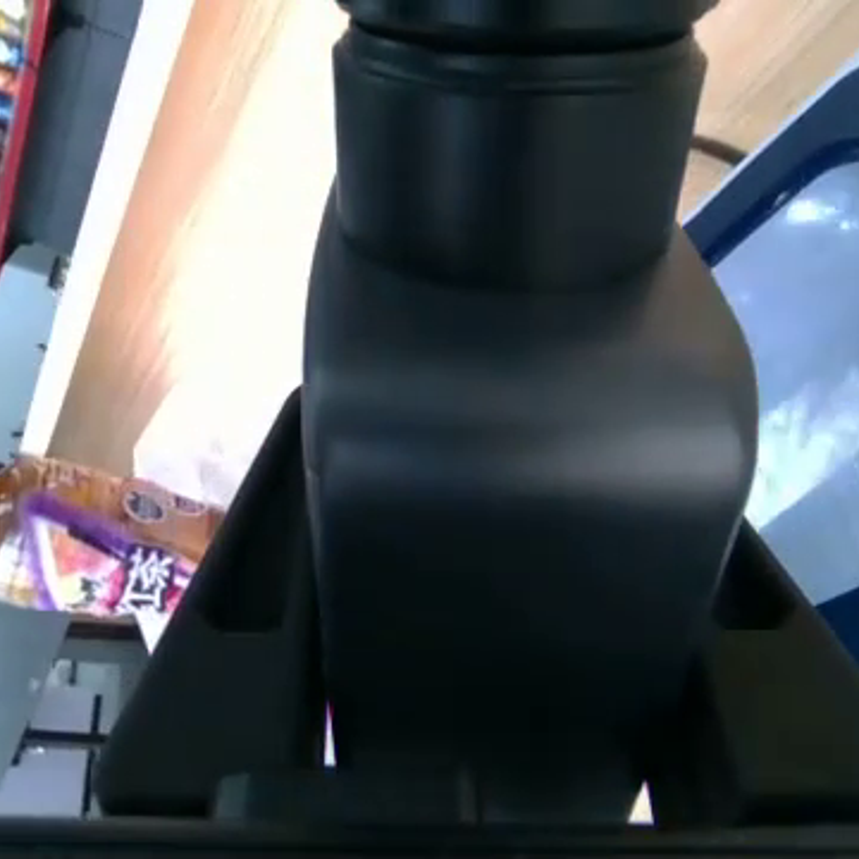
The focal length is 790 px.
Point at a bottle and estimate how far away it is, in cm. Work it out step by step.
Location: (44, 538)
Edges: (36, 608), (70, 464)
Size in the image = √((70 - 36)² + (608 - 464)²) = 148 px
True size ≈ 6.1 cm
Distance = focal length · true size / size in the image = 790 · 6.1 / 148 = 32.6 cm
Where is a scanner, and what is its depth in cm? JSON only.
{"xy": [514, 359], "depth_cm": 6.1}
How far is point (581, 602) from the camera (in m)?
0.07
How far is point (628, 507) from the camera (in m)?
0.06
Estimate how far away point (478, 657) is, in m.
0.07
